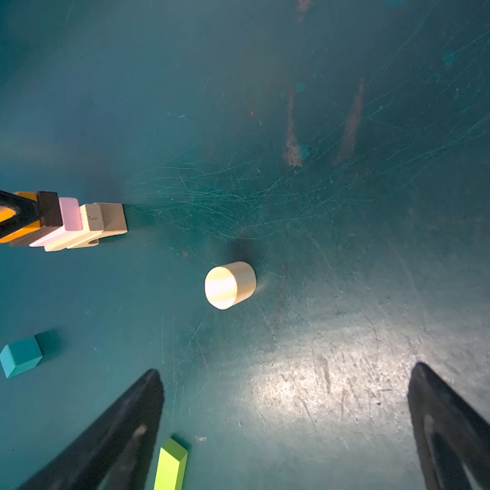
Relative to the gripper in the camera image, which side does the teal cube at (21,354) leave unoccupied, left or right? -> Right
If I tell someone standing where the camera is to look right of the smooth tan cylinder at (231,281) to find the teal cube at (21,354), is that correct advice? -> No
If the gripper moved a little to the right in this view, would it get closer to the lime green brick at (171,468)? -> No
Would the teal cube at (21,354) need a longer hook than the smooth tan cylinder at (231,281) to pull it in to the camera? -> Yes
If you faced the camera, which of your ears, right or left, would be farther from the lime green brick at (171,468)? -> Left
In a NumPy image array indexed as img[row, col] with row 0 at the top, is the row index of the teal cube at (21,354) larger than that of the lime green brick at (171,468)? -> No
